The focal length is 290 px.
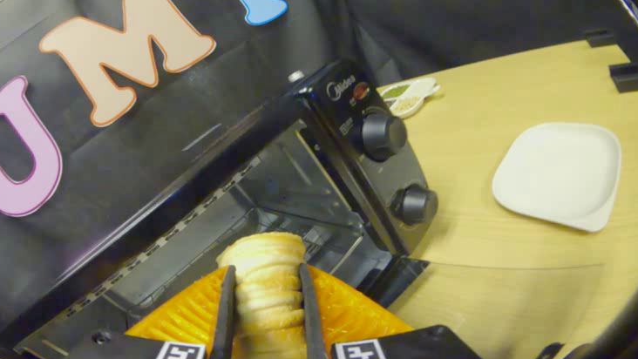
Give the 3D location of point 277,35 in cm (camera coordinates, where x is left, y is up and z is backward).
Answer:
(10.3, 46.7, -70.6)

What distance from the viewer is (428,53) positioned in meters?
0.81

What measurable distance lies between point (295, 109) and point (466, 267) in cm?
19.1

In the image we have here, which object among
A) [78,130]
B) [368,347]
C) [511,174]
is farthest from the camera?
[78,130]

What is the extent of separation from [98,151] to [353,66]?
0.56 meters

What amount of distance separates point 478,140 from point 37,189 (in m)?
0.79

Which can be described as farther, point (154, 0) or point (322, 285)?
point (154, 0)

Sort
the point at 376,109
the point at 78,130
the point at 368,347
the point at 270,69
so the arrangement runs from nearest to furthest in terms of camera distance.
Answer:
1. the point at 368,347
2. the point at 376,109
3. the point at 78,130
4. the point at 270,69

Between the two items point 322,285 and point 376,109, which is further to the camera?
point 376,109

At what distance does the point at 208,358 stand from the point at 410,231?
19.1cm

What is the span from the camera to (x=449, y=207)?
266 millimetres

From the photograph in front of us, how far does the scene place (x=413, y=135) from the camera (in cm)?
41.6

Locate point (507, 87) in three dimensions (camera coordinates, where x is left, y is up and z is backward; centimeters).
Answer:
(-31.9, 15.8, -36.9)

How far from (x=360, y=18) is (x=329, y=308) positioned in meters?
1.02

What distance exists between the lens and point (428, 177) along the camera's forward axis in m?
0.32

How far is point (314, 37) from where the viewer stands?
0.77 meters

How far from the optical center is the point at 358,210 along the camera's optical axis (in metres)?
0.20

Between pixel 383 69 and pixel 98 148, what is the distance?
36.42 inches

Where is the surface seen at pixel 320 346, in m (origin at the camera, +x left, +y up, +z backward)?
(-0.003, -0.060, -0.075)

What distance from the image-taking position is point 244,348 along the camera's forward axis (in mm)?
93

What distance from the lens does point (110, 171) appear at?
19.06 inches

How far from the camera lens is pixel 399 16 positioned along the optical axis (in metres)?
0.76
